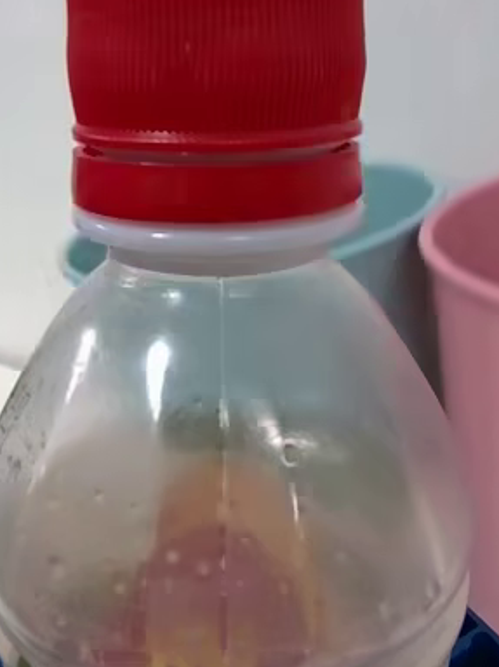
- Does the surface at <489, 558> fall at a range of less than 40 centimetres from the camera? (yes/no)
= yes
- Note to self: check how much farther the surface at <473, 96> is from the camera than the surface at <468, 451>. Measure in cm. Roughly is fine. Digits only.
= 9
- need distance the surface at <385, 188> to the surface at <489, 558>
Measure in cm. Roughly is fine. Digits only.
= 17
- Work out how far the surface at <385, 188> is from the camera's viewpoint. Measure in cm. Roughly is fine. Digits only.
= 33
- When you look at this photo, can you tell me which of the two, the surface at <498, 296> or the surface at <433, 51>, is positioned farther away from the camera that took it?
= surface at <433, 51>
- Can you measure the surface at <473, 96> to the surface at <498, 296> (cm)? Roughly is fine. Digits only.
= 17
